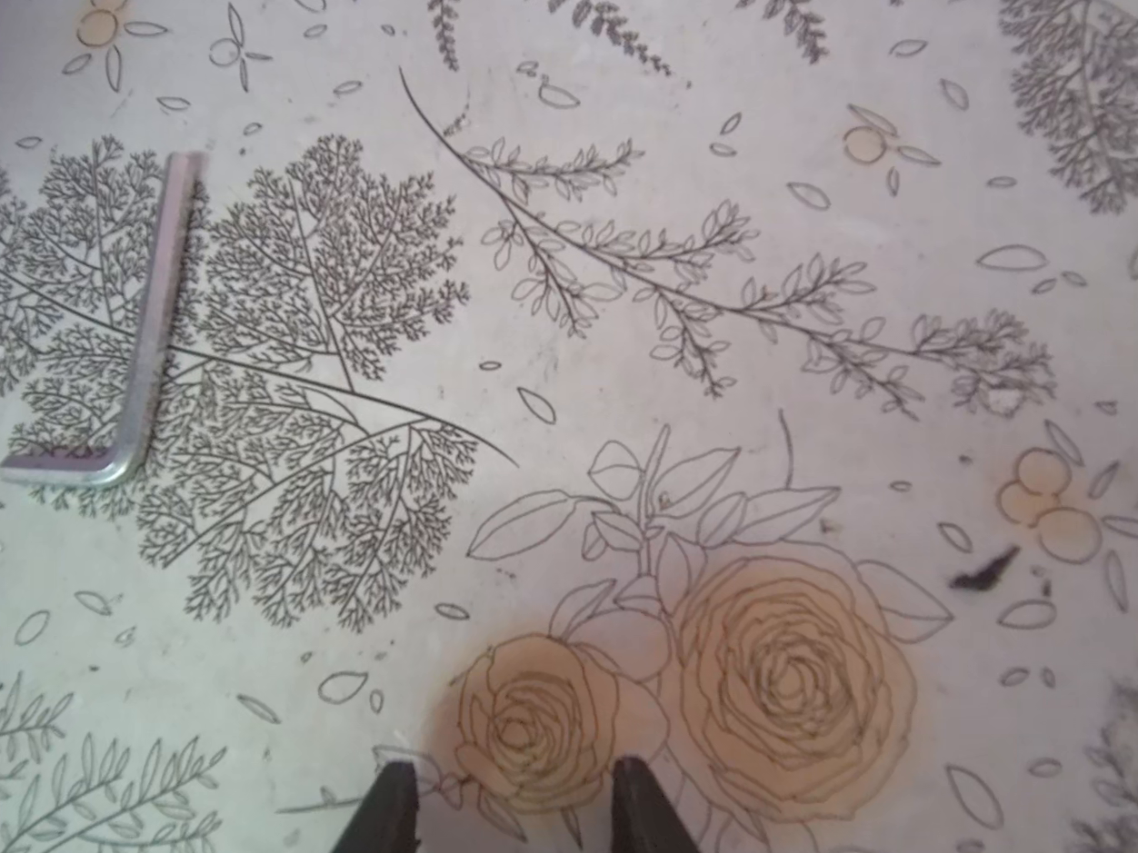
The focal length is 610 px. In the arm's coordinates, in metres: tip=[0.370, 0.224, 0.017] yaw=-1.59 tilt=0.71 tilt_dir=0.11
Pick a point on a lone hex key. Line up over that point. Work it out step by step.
Lone hex key: pixel (150, 316)
Where the gripper would land: (509, 788)
Gap right in the picture ≈ -0.069 m
Gap up in the picture ≈ 0.078 m
Picture right, in the arm's axes = (cos(yaw), sin(yaw)) = (cos(-1.59), sin(-1.59)) = (-0.019, -1.000)
Picture up, in the arm's axes = (-sin(yaw), cos(yaw)) = (1.000, -0.019)
Move = gap right × picture right + gap up × picture up = -0.069 × (-0.019, -1.000) + 0.078 × (1.000, -0.019) = (0.079, 0.068) m
New position = tip + move = (0.370, 0.224) + (0.079, 0.068) = (0.449, 0.292) m
Distance to move = √(0.079² + 0.068²) = 0.104 m
Lined up to begin with (within 0.02 m)? 0.104 ≥ 0.02, so no
